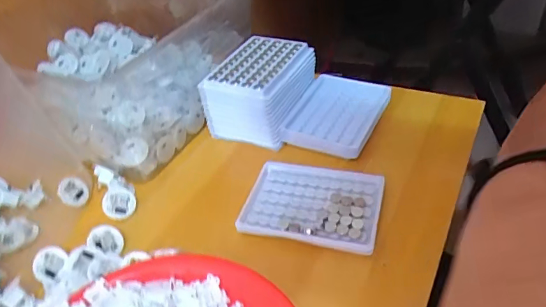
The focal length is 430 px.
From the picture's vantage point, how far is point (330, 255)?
0.381 m

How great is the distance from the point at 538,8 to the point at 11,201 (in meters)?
1.623

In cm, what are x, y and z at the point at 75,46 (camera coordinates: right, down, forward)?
(-27.6, -15.0, 60.4)

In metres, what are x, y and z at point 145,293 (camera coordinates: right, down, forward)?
(-0.104, 0.115, 0.354)

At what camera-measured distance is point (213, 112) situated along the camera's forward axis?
50.5 cm

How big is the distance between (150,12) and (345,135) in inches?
13.92

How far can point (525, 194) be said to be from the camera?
0.204m

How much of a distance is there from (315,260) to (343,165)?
138 millimetres

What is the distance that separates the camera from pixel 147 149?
0.469m

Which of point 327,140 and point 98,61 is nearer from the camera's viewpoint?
point 327,140

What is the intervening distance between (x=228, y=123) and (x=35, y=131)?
0.202m

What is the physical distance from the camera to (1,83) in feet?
1.344

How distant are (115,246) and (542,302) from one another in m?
0.356

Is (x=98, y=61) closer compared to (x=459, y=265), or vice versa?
(x=459, y=265)

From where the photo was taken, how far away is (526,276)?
17.0 cm

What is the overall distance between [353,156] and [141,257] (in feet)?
0.794

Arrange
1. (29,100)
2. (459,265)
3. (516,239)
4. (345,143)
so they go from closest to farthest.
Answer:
(516,239)
(459,265)
(29,100)
(345,143)

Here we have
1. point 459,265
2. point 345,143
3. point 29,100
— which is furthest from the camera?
point 345,143

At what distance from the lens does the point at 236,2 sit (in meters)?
0.500

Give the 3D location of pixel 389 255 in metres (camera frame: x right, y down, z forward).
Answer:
(0.105, 0.091, 0.387)

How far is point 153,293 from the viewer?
1.170 ft

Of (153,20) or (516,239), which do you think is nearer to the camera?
(516,239)

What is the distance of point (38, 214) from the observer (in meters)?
0.465
